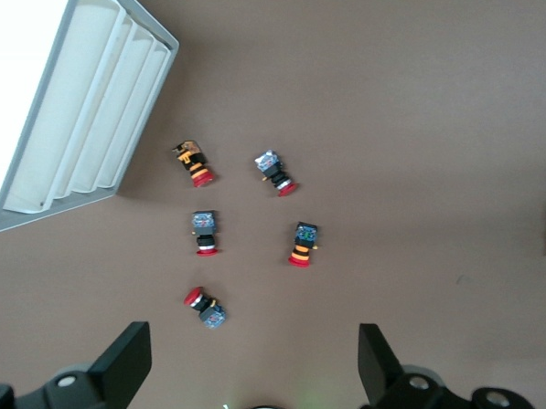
Not the pixel distance, the real one: how far is pixel (520, 151) from the red push-buttons at pixel (194, 296)? (in cm)
Answer:
63.1 centimetres
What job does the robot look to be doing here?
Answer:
Probably picking up small parts, maybe to put in the tray
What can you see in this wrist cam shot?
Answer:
Several small push-button-like parts on a brown-grey surface, a pale ridged tray at the top left, and two black gripper fingers at the bottom.
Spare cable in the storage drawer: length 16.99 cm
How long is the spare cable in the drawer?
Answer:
16.99 cm
Less than 31 centimetres between the lens and the red push-buttons at pixel (194, 296)? Return a boolean.
Answer:
false
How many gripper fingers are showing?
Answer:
Two
